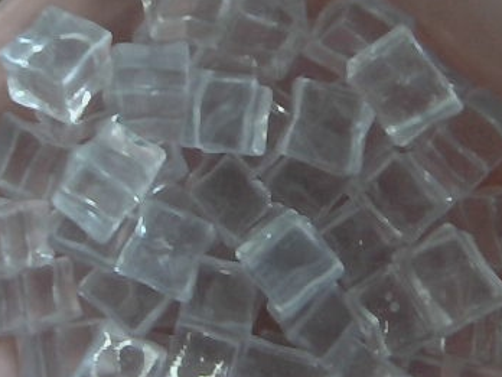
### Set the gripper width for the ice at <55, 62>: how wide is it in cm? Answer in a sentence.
Side to side, the width of the ice at <55, 62> is about 3.0 centimeters.

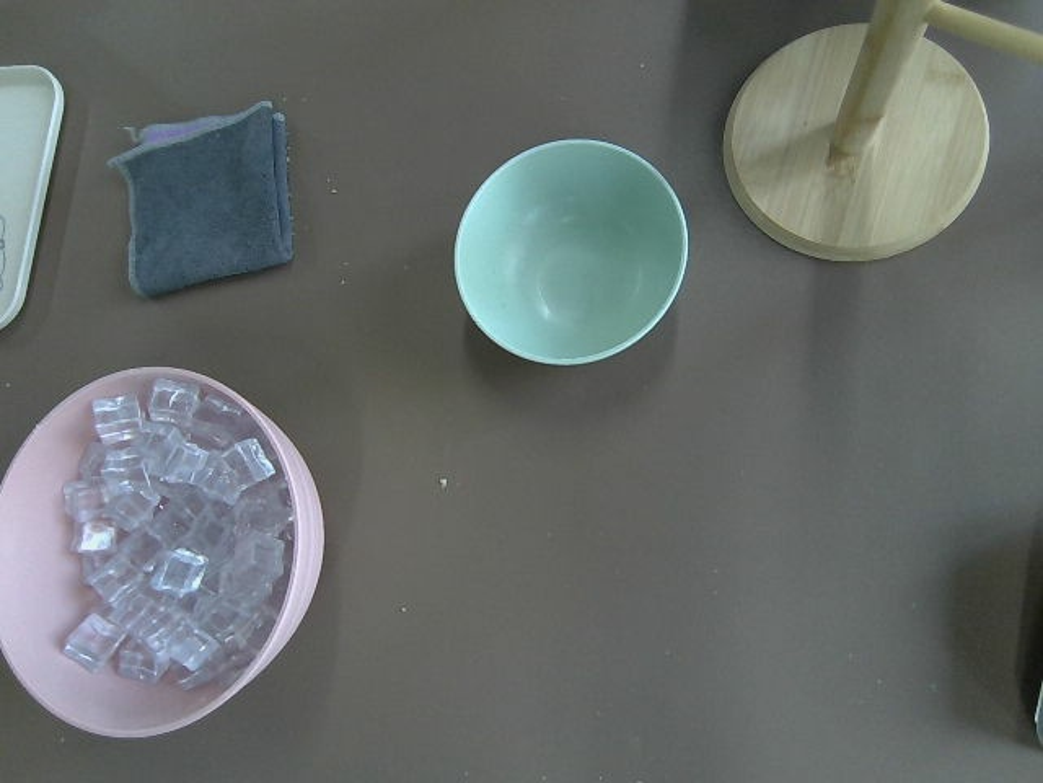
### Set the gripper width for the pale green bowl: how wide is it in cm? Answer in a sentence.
Side to side, the width of the pale green bowl is about 13.4 centimeters.

